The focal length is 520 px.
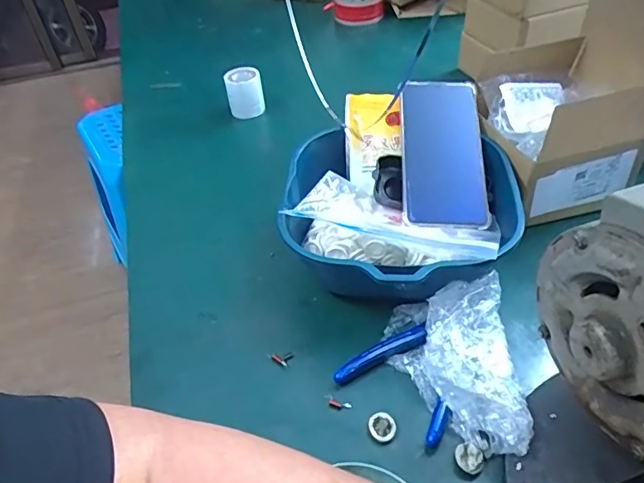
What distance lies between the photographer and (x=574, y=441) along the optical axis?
0.329 m

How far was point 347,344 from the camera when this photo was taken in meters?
0.428

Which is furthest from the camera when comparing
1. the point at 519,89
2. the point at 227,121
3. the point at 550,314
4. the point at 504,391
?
the point at 227,121

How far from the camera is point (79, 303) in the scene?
153.0 centimetres

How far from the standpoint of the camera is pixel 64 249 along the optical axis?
164.6 cm

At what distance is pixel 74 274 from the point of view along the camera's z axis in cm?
160.6

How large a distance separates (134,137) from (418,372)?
611mm

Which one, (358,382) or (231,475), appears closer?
(231,475)

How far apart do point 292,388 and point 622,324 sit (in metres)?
0.243

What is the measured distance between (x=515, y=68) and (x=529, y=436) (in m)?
0.353

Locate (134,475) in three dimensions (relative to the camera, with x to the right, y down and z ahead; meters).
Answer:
(-0.086, 0.108, 0.238)

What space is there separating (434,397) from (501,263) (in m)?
0.132

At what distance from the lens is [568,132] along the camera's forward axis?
1.446 ft

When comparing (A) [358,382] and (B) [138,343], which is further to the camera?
(B) [138,343]

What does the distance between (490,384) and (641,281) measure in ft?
0.463

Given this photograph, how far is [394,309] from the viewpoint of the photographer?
1.450 ft

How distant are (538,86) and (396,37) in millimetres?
462

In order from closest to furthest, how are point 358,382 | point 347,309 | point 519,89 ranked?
point 358,382
point 347,309
point 519,89

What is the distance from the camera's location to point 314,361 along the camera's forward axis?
421 millimetres

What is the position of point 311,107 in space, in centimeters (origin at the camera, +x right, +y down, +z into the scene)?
(-1.3, -17.0, 65.4)

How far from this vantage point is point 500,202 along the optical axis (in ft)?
1.550

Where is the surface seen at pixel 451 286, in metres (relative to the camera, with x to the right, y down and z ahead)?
(0.101, 0.035, 0.405)

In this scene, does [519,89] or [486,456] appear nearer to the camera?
[486,456]
